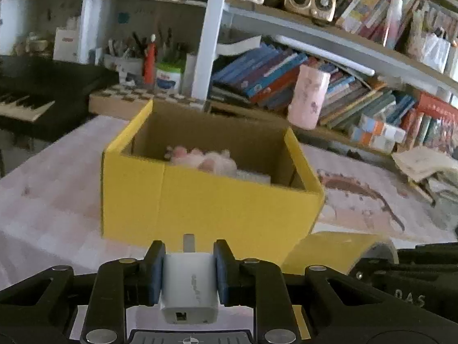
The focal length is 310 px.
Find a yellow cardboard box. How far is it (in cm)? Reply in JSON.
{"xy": [150, 198], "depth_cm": 31.5}
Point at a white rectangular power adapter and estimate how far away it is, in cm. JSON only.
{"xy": [189, 292], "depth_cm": 10.9}
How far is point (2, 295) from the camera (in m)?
0.070
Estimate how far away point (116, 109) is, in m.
0.691
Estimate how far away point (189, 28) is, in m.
0.955
